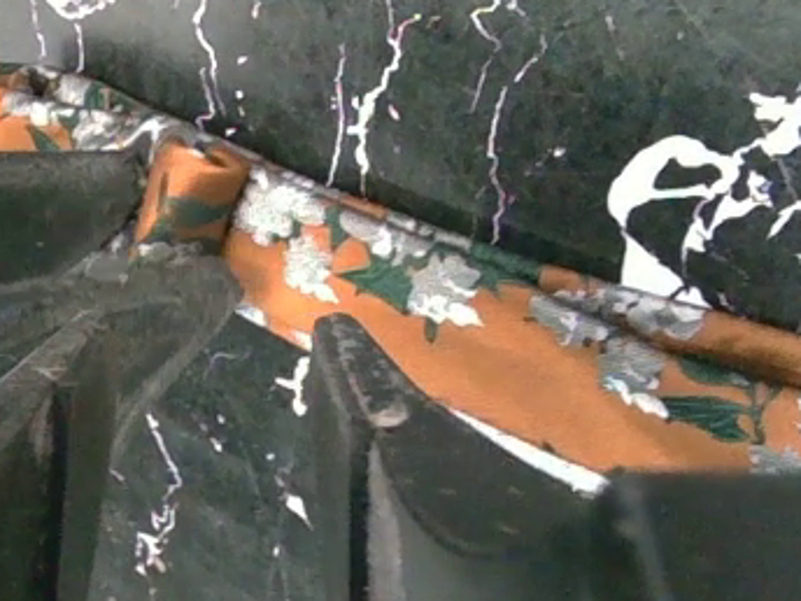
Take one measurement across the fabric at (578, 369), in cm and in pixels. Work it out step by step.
Actual size ≈ 3.2 cm
Edge pixels: (552, 451), (607, 283)
Size in pixels = √((607 − 552)² + (451 − 283)²) = 177 px
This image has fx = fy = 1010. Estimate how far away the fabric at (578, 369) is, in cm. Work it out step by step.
Distance = focal length × actual size ÷ size in pixels = 1010 × 3.2 ÷ 177 = 18.3 cm
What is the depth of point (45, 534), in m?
0.104
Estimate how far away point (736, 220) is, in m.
0.165
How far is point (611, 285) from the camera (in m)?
0.179
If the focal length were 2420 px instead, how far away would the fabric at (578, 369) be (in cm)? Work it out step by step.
Distance = focal length × actual size ÷ size in pixels = 2420 × 3.2 ÷ 177 = 43.8 cm
